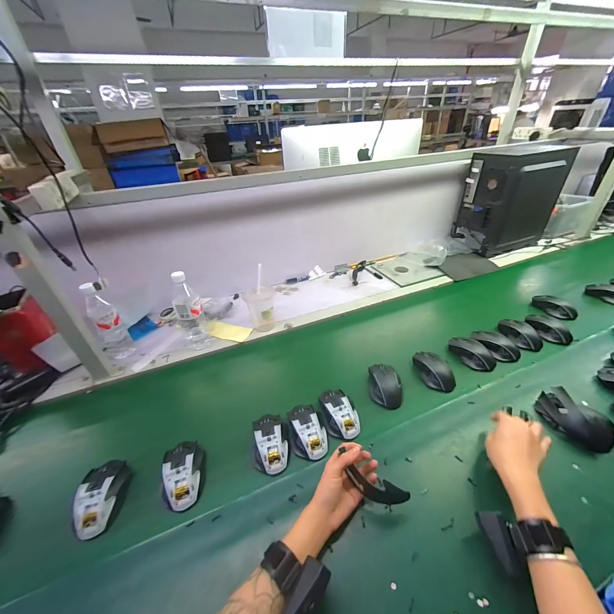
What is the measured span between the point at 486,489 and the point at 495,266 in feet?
3.058

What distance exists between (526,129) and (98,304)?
1.956 m

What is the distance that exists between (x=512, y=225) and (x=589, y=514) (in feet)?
3.396

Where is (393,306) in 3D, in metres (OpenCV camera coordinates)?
(0.280, -0.002, 0.886)

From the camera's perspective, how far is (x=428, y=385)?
663 millimetres

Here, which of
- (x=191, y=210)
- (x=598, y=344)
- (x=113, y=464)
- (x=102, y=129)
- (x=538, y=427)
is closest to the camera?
(x=538, y=427)

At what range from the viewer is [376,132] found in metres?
1.106

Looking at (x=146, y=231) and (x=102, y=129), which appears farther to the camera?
(x=102, y=129)

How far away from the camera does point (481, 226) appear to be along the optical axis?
113.6cm

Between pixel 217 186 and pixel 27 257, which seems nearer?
pixel 27 257

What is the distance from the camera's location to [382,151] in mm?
1134

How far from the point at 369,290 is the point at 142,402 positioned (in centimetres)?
79.8

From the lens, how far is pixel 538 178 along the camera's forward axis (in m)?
1.036

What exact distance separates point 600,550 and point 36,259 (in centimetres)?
105.4

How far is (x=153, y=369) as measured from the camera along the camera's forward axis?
2.510ft

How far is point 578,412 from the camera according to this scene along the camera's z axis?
52.5cm

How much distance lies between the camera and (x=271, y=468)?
51.0 cm

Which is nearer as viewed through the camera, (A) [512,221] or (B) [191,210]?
(B) [191,210]

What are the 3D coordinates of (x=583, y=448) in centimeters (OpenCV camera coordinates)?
(51.2, 26.2, 50.5)

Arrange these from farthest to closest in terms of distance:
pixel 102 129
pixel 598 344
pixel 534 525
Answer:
pixel 102 129, pixel 598 344, pixel 534 525

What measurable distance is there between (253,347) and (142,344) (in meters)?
0.341

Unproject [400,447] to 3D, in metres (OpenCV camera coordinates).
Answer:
(0.183, 0.274, 0.534)

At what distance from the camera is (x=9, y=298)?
760mm
